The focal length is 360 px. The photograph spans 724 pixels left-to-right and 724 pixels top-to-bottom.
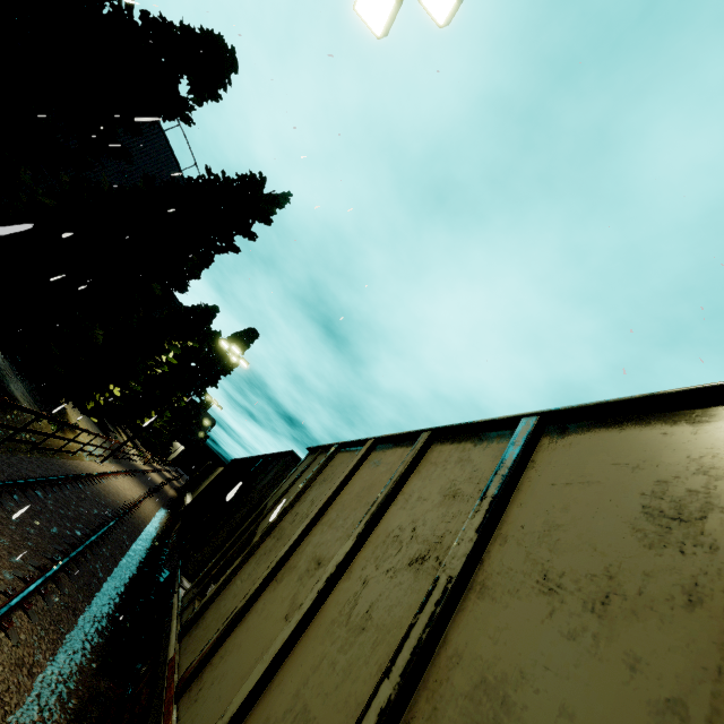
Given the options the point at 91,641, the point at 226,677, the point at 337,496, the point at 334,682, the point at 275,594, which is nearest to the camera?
the point at 334,682

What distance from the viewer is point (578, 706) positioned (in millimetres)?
1111

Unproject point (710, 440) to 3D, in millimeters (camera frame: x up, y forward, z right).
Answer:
(-315, 1452, 1400)

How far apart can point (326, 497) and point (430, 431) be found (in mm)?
1454

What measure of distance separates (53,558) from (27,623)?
7.43ft

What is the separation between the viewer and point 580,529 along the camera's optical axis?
1.56 metres

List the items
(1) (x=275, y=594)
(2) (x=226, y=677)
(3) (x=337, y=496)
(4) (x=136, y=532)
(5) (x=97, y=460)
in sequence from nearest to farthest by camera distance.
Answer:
1. (2) (x=226, y=677)
2. (1) (x=275, y=594)
3. (3) (x=337, y=496)
4. (4) (x=136, y=532)
5. (5) (x=97, y=460)

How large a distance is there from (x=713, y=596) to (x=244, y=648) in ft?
10.0

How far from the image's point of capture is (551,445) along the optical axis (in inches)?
83.0

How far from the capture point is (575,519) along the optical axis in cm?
162

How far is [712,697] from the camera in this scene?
93 centimetres

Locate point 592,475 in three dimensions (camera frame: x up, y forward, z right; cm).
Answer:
(-55, 174, 110)

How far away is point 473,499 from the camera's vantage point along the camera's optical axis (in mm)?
2236

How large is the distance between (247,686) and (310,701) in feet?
2.10

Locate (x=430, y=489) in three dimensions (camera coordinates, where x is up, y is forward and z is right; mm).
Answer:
(-944, 2686, 508)

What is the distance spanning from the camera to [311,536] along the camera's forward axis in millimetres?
3592

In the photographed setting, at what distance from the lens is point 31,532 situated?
7.34 metres

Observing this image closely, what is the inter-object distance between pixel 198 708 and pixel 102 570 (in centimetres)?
821

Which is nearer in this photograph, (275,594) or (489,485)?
(489,485)

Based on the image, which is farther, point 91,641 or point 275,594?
point 91,641

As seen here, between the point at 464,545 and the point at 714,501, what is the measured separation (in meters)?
1.03

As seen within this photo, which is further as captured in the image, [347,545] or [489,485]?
[347,545]

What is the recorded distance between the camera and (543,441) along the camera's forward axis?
2182 millimetres
